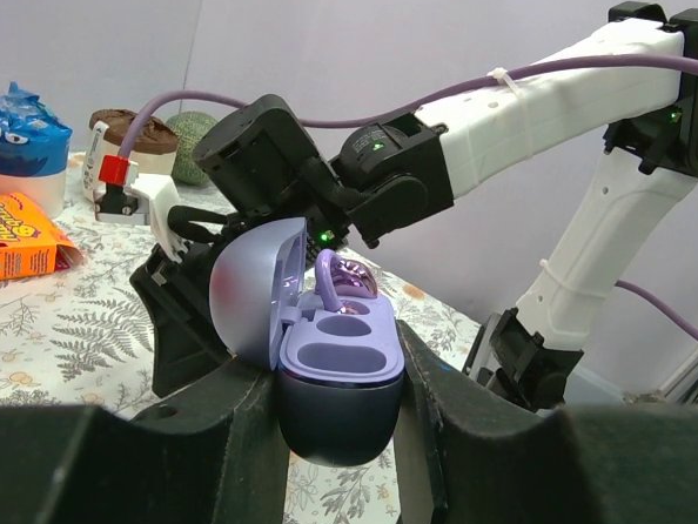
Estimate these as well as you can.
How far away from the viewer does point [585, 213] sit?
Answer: 41.9 cm.
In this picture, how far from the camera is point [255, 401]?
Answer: 8.2 cm.
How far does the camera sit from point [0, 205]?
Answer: 48.9 cm.
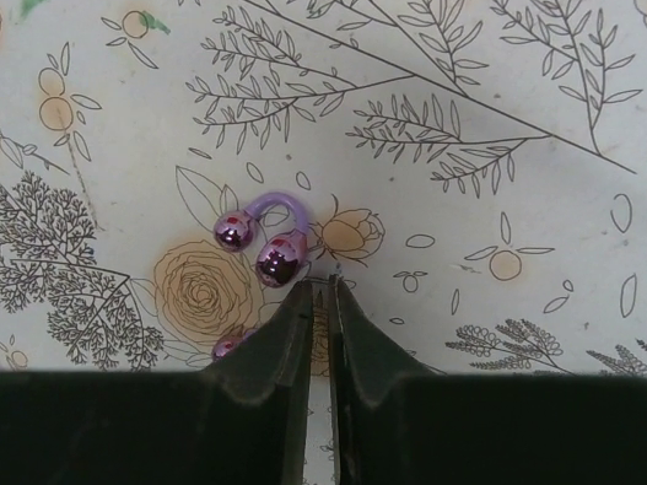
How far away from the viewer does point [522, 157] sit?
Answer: 13.2 cm.
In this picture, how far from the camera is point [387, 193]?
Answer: 14.2 cm.
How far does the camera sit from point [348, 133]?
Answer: 14.0 cm.
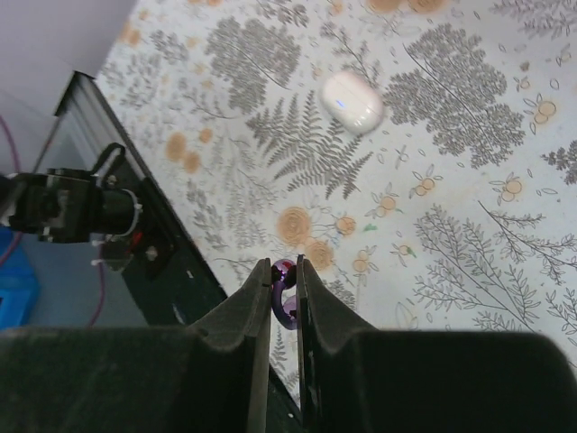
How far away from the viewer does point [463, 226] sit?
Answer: 27.7 cm.
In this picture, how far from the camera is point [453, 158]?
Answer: 28.5 cm.
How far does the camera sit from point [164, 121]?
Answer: 48.8 cm.
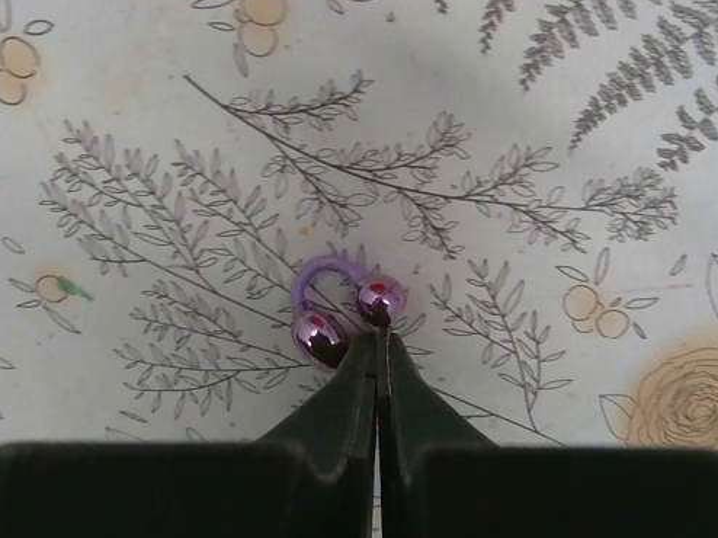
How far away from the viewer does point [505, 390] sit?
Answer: 15.4 cm.
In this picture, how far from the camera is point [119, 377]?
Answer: 16.4 cm.
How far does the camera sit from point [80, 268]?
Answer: 15.4 cm.
